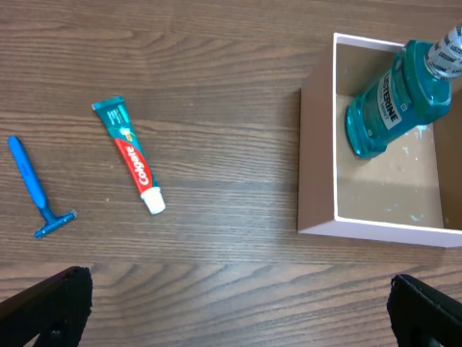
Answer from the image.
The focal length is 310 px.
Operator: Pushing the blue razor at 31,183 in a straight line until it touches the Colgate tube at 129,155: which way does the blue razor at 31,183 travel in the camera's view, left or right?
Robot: Right
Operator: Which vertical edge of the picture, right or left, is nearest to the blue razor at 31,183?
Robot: Left
